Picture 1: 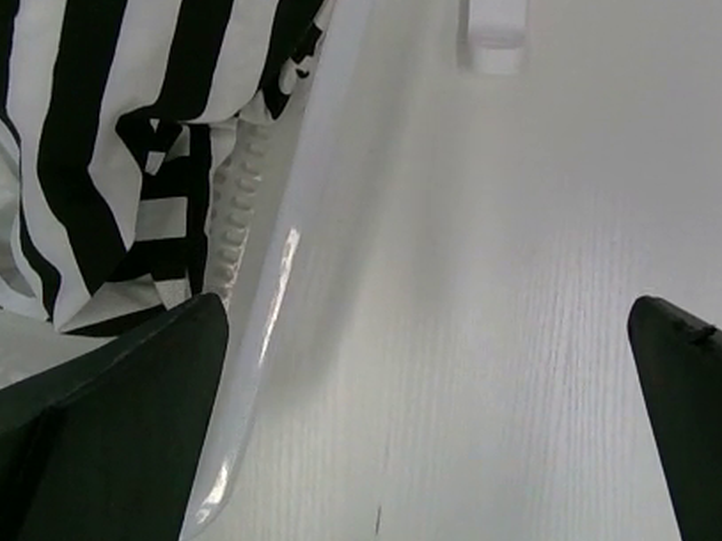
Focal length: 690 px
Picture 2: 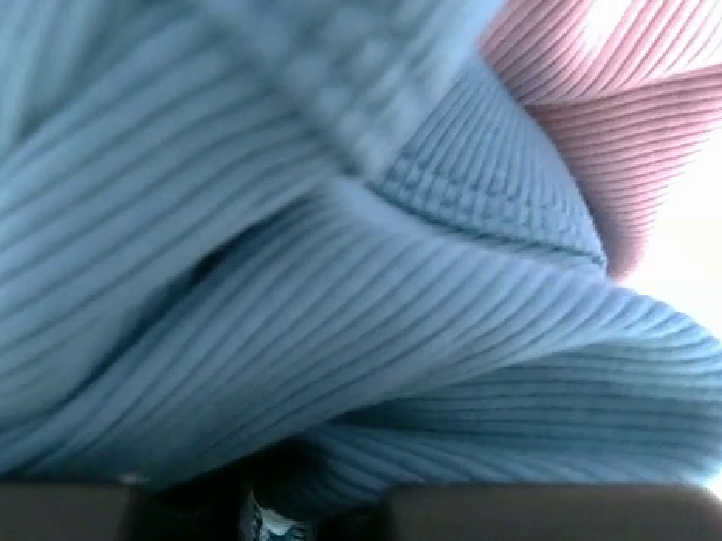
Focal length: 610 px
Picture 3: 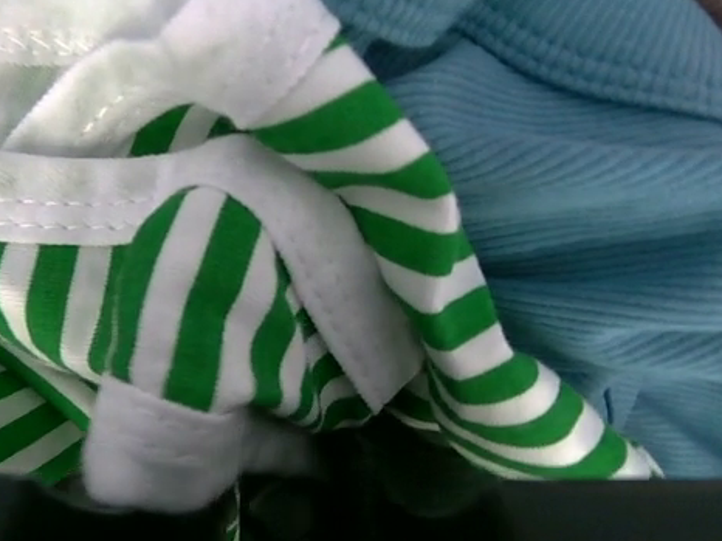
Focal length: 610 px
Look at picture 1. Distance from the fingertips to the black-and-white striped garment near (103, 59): 0.18m.
